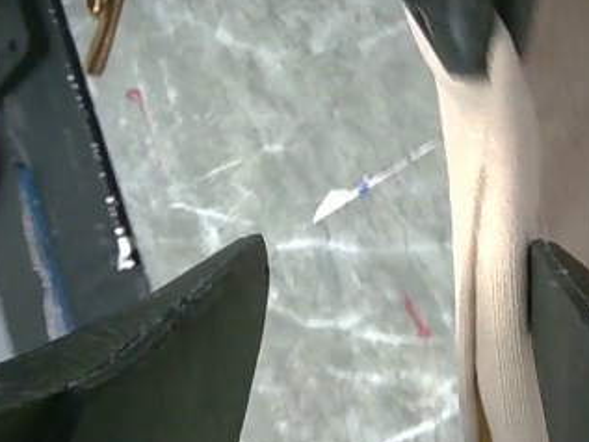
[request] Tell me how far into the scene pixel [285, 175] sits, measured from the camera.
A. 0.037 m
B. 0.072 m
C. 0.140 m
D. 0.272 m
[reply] D
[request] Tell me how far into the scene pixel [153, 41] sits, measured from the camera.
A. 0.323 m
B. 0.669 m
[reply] A
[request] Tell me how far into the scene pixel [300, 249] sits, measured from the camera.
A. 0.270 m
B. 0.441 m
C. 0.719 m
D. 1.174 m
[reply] A
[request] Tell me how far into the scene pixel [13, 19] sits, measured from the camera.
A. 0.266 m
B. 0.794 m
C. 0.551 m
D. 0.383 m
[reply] D
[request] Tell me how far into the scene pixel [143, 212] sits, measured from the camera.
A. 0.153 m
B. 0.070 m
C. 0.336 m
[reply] C
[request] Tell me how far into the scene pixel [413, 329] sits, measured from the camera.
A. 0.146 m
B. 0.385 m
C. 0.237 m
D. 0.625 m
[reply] C
